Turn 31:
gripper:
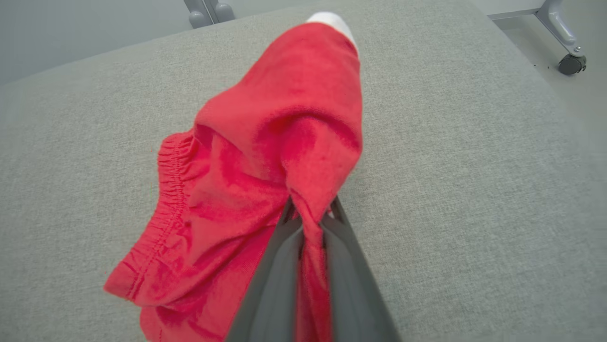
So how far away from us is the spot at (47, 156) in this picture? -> Depth: 220 mm.
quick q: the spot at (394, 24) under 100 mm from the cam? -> nope
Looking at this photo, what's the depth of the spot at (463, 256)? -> Somewhere near 154 mm.
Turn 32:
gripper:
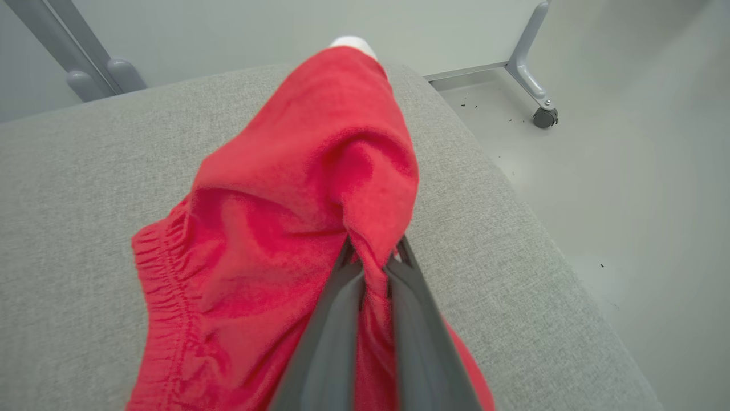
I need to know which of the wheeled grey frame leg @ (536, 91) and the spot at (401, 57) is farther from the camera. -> The wheeled grey frame leg @ (536, 91) is more distant.
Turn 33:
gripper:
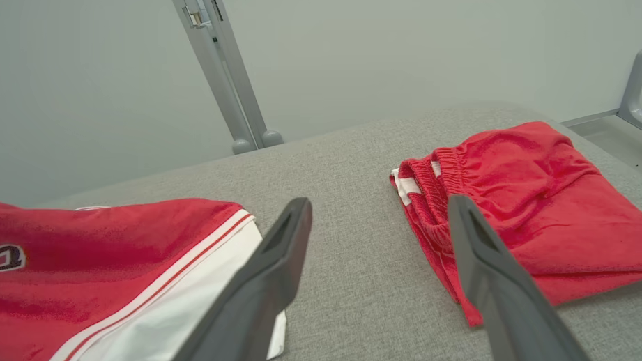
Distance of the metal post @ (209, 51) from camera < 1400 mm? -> yep
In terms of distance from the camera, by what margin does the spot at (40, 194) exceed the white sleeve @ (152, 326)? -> Roughly 543 mm farther from the camera.
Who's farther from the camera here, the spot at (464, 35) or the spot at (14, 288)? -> Probably the spot at (464, 35).
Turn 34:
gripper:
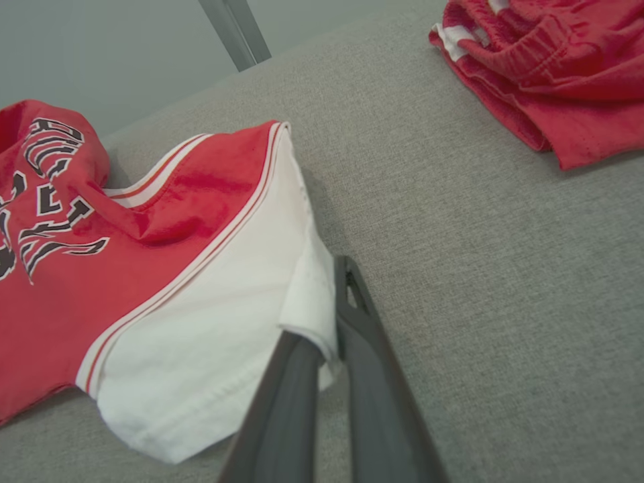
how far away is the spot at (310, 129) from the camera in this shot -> It's about 234 mm away.
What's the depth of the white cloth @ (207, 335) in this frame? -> It's about 135 mm away.
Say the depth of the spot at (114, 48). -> 576 mm.
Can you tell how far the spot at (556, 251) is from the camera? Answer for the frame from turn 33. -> Its depth is about 190 mm.
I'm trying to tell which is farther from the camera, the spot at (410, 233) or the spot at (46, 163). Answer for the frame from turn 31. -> It's the spot at (46, 163).
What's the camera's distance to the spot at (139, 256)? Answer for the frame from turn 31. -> I'd estimate 134 mm.
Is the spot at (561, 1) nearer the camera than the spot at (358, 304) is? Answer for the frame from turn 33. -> nope
